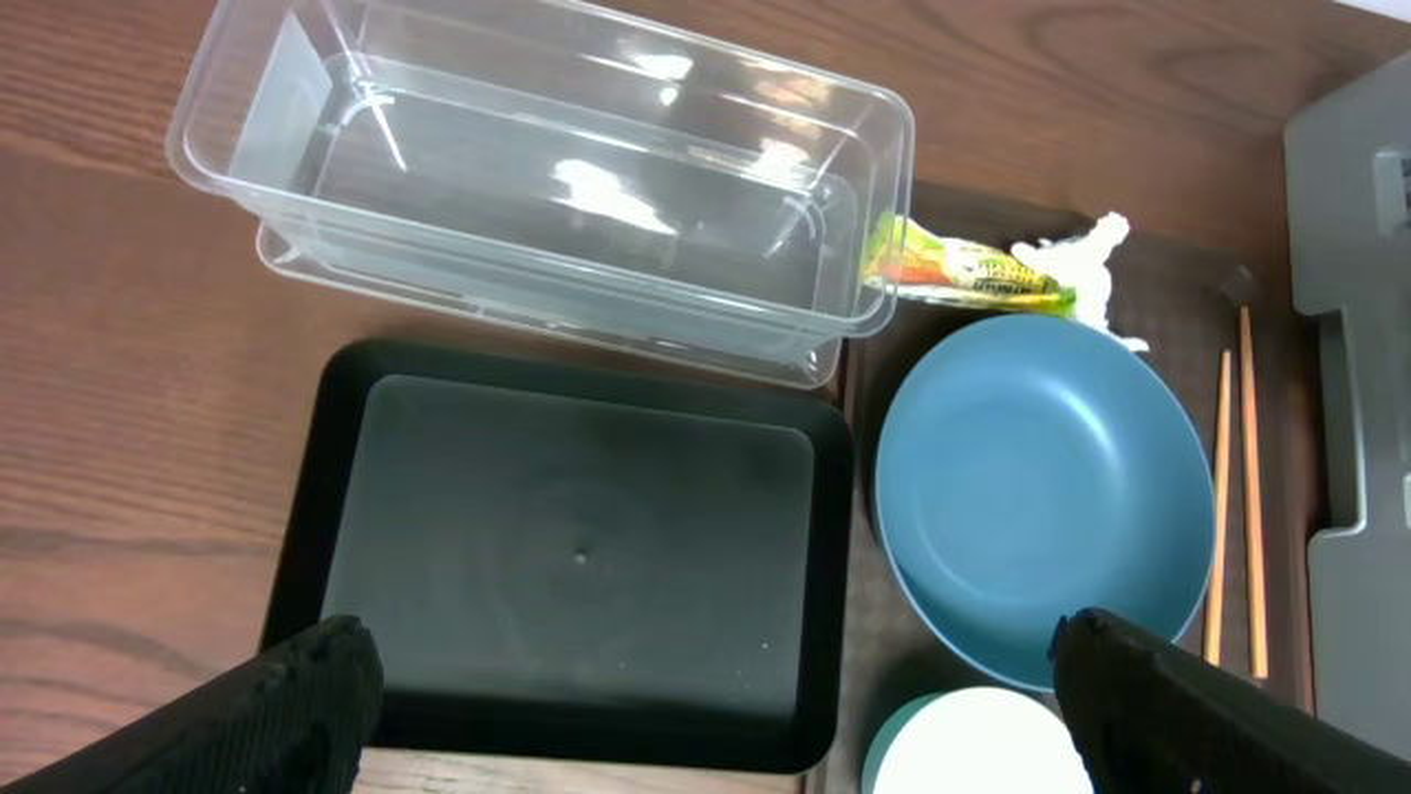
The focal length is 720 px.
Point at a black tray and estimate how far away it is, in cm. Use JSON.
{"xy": [569, 526], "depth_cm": 38.4}
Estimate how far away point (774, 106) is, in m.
0.378
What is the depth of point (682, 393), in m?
0.405
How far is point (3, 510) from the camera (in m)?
0.343
